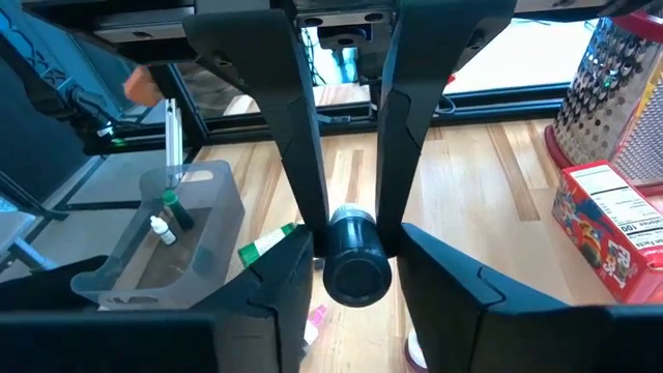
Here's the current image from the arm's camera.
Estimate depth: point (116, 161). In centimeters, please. 245.3
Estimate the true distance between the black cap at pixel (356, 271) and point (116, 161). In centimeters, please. 284.0
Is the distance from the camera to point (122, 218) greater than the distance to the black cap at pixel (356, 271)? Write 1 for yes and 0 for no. 1
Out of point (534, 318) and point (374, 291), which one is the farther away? point (374, 291)
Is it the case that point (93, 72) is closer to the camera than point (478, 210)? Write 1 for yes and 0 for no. 0
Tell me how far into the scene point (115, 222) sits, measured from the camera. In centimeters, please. 194.4
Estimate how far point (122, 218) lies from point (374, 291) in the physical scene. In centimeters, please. 223.3
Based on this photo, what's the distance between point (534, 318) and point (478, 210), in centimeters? 40.3
